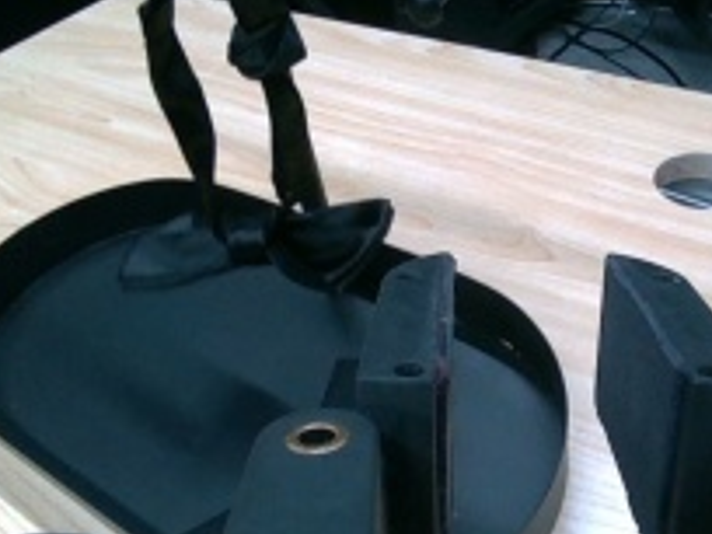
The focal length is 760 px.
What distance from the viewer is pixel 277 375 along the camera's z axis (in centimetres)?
33.5

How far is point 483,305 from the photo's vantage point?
0.313 meters

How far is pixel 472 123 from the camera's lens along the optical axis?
0.458 metres

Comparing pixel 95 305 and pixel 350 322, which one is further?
pixel 95 305

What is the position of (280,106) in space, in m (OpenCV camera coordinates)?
(-0.026, -0.059, 0.289)

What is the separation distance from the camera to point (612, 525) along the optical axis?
0.831 ft

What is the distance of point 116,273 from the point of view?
0.409 m

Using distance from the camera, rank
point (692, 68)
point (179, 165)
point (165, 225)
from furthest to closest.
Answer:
1. point (692, 68)
2. point (179, 165)
3. point (165, 225)

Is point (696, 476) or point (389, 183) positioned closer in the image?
point (696, 476)

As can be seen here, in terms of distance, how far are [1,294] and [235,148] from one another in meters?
0.158

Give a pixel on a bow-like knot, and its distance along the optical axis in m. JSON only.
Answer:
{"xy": [333, 242], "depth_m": 0.310}

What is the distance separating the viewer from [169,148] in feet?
1.636

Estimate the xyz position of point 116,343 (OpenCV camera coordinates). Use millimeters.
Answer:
(-109, 36, 370)

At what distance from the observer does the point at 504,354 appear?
1.032ft

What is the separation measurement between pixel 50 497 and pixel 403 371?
0.279m

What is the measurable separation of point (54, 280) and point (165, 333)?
0.083m

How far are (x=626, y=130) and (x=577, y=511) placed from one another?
246mm

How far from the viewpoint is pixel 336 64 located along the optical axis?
0.542 m
